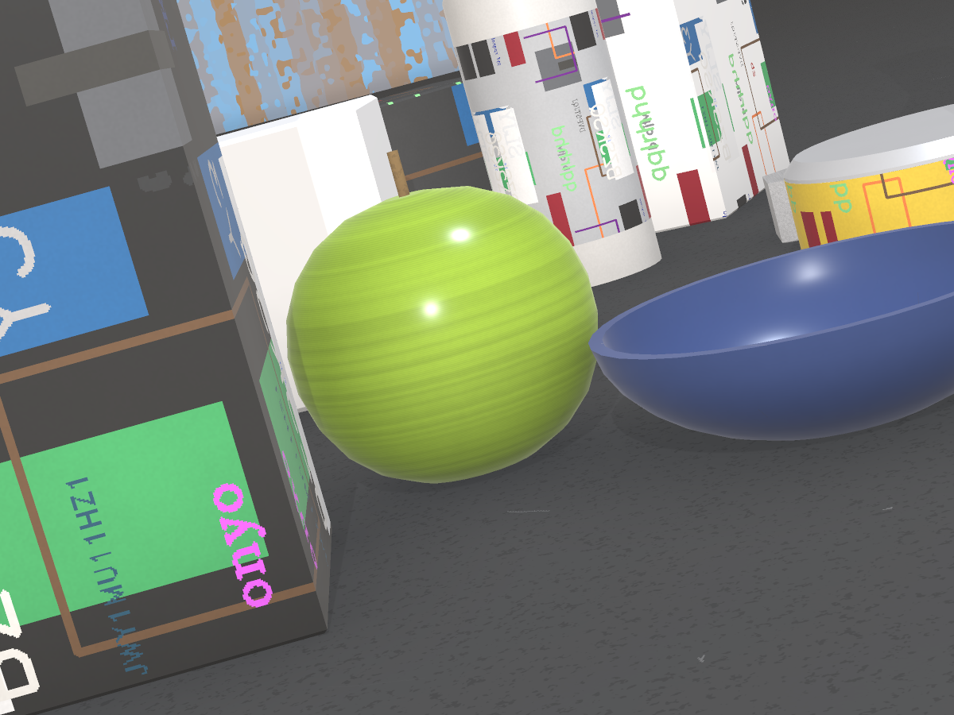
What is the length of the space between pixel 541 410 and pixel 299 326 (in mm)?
56

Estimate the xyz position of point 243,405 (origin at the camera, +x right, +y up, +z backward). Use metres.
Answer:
(-0.041, -0.008, -0.343)

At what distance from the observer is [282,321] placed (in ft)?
1.868

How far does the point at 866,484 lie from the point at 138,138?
0.143m

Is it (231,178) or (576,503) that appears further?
(231,178)

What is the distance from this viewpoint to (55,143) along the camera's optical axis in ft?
1.095

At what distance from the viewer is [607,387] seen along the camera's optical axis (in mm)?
493

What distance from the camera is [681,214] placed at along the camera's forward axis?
0.738 m

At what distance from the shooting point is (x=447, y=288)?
15.92 inches

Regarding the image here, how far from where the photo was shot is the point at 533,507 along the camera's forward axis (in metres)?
0.398

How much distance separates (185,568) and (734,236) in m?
0.373

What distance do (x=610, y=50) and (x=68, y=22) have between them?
16.61 inches

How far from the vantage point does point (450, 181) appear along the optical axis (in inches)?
27.58

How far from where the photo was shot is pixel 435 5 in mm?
3466

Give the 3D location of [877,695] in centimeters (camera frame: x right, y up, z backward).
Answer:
(5.3, -4.5, -25.7)

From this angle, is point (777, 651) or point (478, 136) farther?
point (478, 136)

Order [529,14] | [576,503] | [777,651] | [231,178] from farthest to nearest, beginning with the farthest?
[529,14] → [231,178] → [576,503] → [777,651]

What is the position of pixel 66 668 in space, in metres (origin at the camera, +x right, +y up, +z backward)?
(-0.074, -0.056, -0.349)

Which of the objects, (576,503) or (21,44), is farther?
(576,503)

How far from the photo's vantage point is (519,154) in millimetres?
654

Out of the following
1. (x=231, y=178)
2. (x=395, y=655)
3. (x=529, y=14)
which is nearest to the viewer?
(x=395, y=655)

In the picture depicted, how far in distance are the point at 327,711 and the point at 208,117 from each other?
144 mm

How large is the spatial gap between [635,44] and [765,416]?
0.377 m
